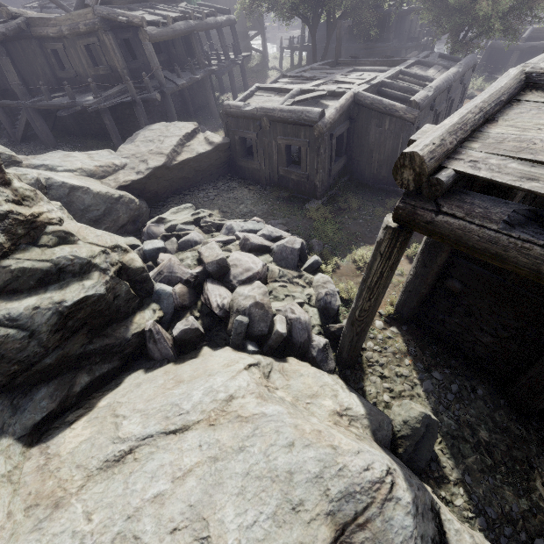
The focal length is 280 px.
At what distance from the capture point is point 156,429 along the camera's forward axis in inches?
152

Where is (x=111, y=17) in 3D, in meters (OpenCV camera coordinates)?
(-7.41, -11.75, 13.13)

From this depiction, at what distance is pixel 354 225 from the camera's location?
9898 millimetres

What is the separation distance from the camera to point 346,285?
24.9 ft

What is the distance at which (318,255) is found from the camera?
8455 millimetres

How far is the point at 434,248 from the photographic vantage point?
5334 millimetres

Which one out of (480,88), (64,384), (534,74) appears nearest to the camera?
(534,74)

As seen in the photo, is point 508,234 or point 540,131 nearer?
point 508,234

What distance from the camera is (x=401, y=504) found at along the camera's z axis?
307cm

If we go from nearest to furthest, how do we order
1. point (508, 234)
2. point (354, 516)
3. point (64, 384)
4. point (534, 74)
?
point (508, 234) < point (354, 516) < point (534, 74) < point (64, 384)

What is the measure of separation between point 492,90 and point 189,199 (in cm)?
1013

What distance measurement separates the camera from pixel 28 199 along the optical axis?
192 inches

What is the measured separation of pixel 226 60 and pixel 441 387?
78.1ft

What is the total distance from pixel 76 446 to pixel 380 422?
4385 millimetres

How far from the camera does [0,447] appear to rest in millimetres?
3639

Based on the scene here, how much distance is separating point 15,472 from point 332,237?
845 cm

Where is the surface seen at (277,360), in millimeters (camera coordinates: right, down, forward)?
(114, 1724, 5468)

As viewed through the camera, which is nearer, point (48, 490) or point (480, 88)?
point (48, 490)

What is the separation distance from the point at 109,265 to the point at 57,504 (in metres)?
3.43

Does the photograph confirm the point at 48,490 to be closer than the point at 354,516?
No

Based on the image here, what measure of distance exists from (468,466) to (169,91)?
60.2 ft

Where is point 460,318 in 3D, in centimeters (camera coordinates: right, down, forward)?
(394, 98, 584)

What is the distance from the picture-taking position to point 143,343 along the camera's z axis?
18.6ft
